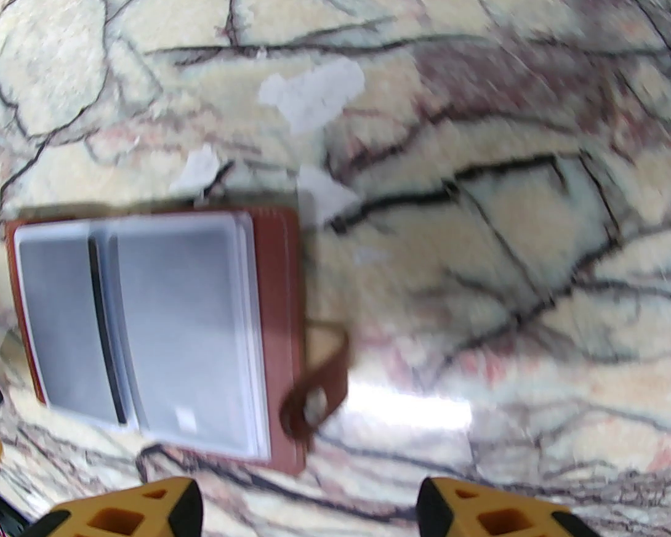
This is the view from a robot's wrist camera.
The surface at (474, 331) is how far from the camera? It's about 0.134 m away.
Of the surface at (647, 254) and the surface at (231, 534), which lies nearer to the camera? That's the surface at (647, 254).
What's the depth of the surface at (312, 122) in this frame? 0.131 m.
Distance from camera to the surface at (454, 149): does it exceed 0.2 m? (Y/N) N
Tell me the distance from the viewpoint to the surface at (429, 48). The depth is 0.119 m.
